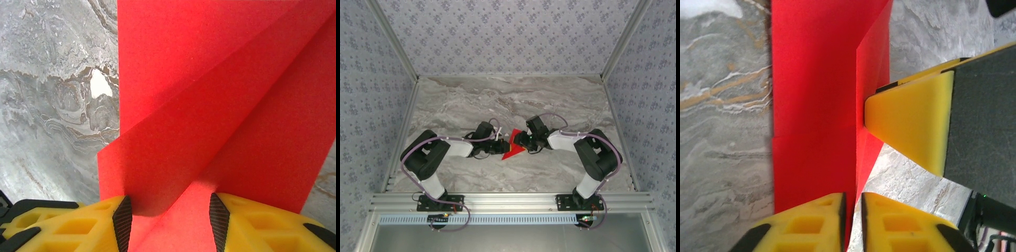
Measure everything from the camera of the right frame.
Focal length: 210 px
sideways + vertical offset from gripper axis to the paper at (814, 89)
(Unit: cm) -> 2 centimeters to the left and 4 centimeters up
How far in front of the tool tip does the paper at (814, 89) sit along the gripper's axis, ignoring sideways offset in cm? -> ~3 centimeters
